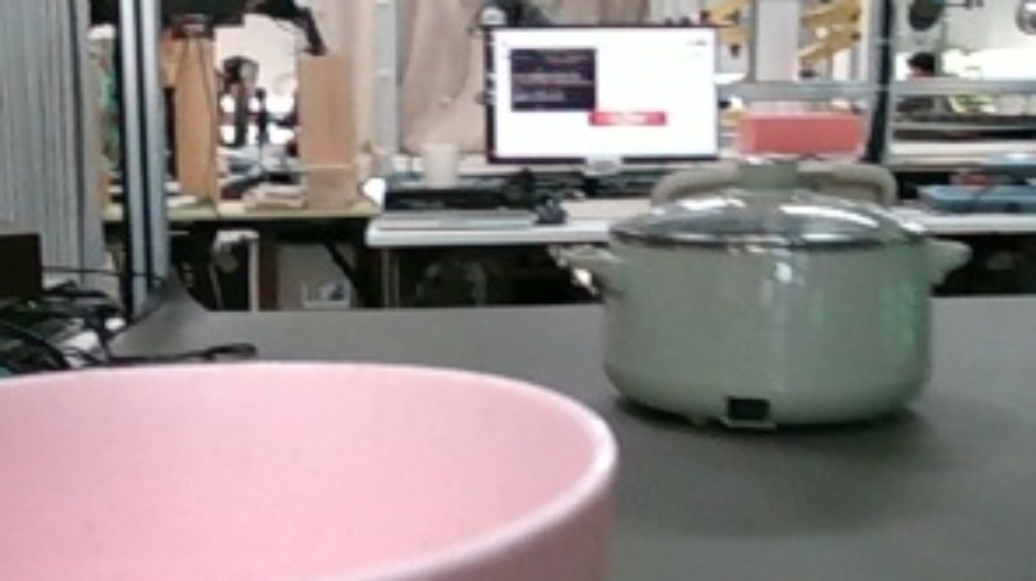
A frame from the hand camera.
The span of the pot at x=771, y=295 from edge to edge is 9 inches.
